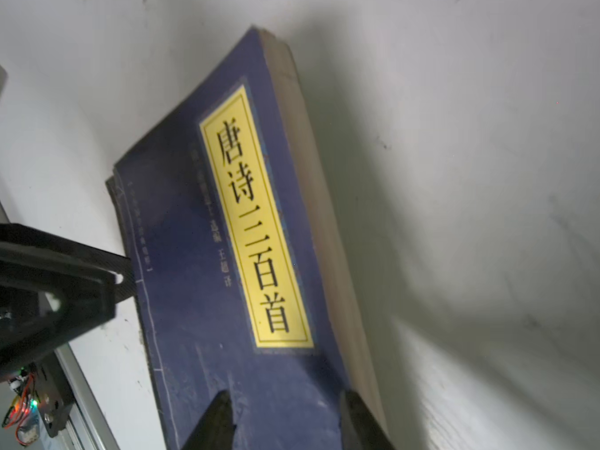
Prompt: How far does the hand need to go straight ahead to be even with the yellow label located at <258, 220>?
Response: The yellow label located at <258, 220>: 4.6 centimetres.

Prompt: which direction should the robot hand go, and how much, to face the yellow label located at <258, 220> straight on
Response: The move is 1.0 centimetres to the left and 4.0 centimetres up.

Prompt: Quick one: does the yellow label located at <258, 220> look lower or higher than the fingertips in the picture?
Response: The yellow label located at <258, 220> is higher in the picture.

